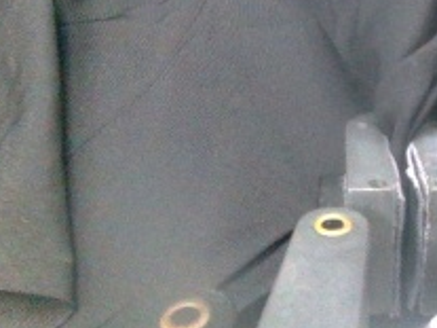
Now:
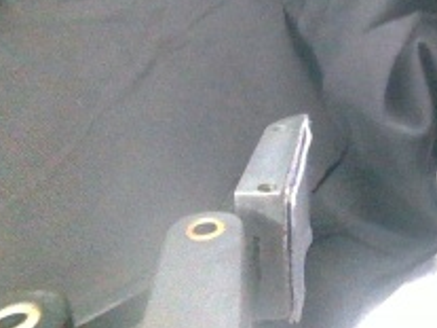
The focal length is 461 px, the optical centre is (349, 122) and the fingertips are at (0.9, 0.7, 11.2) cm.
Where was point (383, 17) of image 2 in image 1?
[420, 26]
